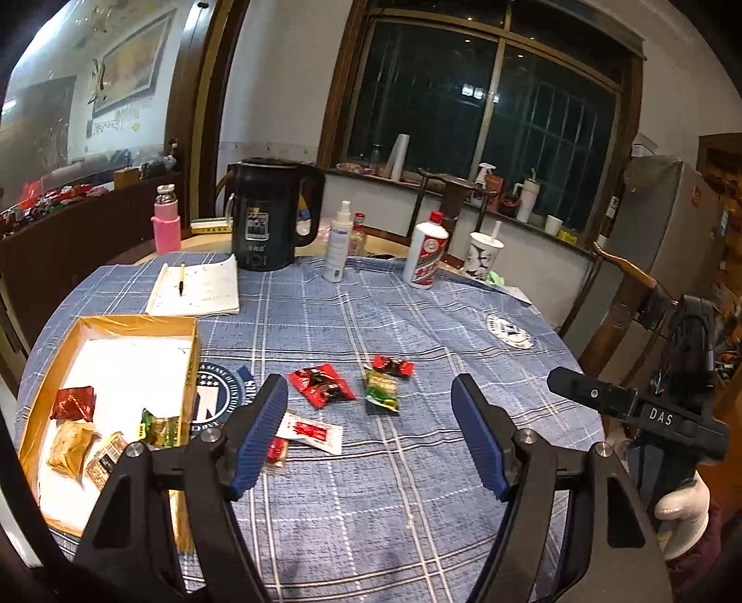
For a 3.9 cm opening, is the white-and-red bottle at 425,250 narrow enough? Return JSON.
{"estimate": false}
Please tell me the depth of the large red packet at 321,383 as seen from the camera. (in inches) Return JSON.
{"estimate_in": 13.9}
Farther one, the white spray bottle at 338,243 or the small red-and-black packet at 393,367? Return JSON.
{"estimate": "white spray bottle"}
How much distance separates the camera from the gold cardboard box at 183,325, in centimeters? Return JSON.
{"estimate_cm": 34.9}
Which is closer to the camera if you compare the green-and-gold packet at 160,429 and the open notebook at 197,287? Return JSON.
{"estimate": "green-and-gold packet"}
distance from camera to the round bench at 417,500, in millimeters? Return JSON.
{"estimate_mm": 244}
